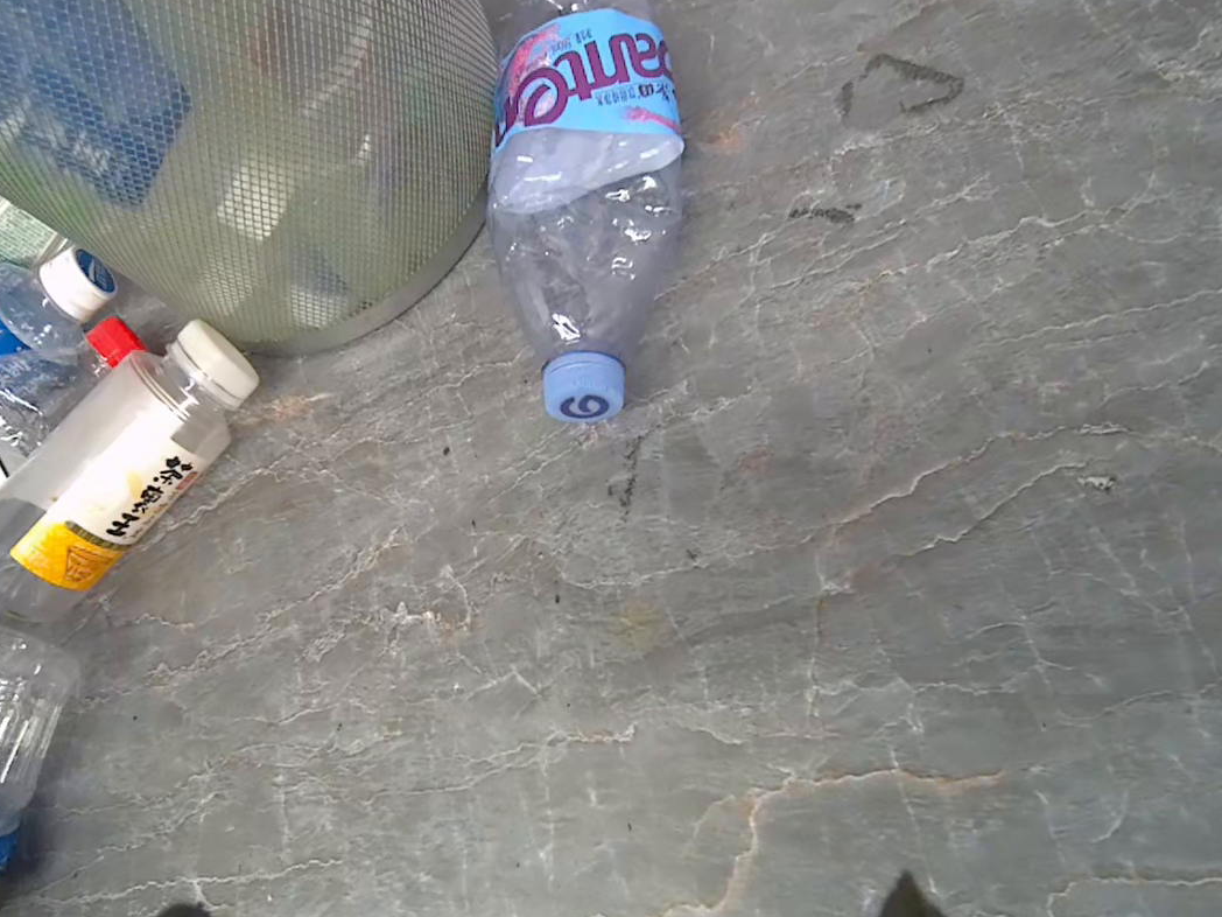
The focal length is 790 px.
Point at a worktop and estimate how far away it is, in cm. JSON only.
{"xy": [989, 553], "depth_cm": 27.8}
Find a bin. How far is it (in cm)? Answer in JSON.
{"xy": [262, 69], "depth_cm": 26.0}
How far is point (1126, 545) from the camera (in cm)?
26.6
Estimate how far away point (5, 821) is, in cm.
34.9
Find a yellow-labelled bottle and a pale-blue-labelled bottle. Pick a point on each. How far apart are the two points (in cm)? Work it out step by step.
Yellow-labelled bottle: at (105, 481), depth ~ 35.5 cm
Pale-blue-labelled bottle: at (583, 189), depth ~ 32.4 cm
Offset across the image ~ 24.2 cm
Depth offset = 35.5 - 32.4 = 3.1 cm
Total distance = sqrt(offset across the image**2 + depth offset**2) = sqrt(24.2**2 + 3.1**2) = 24.4 cm
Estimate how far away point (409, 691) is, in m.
0.330
